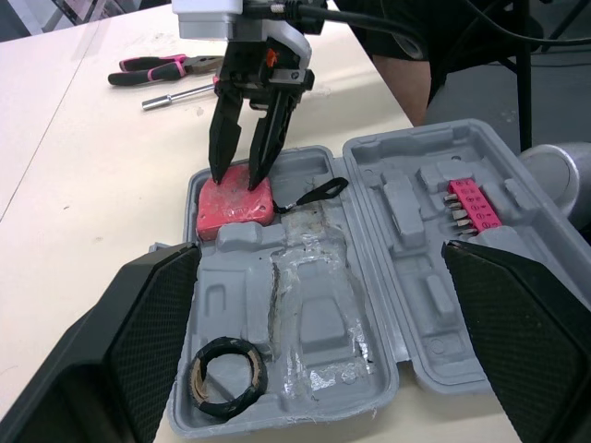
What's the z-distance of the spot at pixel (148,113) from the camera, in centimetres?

42.8 cm

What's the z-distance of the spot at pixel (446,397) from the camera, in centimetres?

18.2 cm

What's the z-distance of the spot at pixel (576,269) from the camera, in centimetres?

20.3 cm

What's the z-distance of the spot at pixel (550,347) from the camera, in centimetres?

6.2 cm

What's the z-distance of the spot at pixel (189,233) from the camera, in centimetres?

26.8 cm

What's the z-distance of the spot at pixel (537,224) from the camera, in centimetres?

22.8 cm

